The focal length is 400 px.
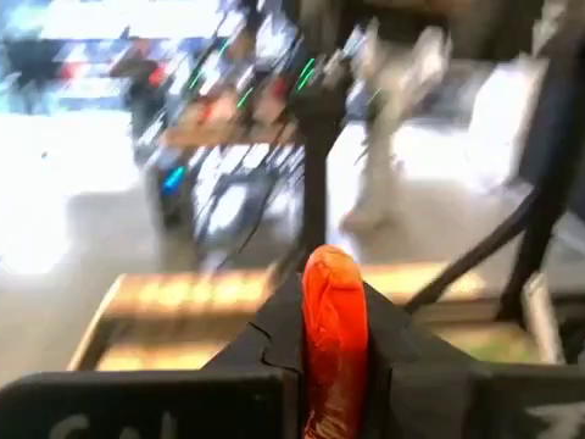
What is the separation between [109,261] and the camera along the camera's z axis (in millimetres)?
2394

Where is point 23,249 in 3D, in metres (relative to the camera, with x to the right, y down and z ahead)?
(-1.760, 0.196, 2.505)

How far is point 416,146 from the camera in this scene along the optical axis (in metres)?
4.313

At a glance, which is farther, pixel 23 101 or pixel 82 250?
pixel 23 101

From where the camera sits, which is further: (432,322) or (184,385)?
(432,322)

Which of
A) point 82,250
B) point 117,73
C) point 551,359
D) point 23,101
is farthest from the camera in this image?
point 23,101

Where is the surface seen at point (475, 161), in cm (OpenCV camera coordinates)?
(179.1, -56.5, 391.3)

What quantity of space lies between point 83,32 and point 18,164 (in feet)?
4.770

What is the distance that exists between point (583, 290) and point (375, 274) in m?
0.397

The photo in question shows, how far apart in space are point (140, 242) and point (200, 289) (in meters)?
1.958

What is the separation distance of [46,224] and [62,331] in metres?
1.240

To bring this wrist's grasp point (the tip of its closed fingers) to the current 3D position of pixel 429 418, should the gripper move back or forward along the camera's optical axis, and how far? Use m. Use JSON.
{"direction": "back", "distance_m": 0.065}

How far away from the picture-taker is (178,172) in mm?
2561

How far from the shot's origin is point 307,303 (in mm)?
78

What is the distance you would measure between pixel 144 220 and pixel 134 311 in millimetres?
2285

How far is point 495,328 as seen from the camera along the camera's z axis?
2.335 ft

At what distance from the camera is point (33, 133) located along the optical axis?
378.5 cm

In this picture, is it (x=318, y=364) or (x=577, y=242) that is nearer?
(x=318, y=364)

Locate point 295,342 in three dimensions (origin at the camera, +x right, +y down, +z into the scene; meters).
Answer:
(0.000, 0.021, 0.068)

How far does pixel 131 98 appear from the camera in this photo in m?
3.430

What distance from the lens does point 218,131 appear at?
1904 mm

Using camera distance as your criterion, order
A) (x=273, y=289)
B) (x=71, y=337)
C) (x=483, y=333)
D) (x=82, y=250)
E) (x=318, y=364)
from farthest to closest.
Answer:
(x=82, y=250), (x=71, y=337), (x=273, y=289), (x=483, y=333), (x=318, y=364)

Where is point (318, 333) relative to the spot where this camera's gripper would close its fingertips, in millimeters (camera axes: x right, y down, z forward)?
(-2, 1, -37)

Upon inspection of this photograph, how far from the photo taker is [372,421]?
0.064 meters

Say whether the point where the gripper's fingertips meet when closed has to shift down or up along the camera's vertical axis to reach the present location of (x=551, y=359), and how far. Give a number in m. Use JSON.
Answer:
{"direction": "down", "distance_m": 0.200}

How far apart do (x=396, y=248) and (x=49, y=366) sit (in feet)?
6.546

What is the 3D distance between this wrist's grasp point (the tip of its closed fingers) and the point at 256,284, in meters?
0.720
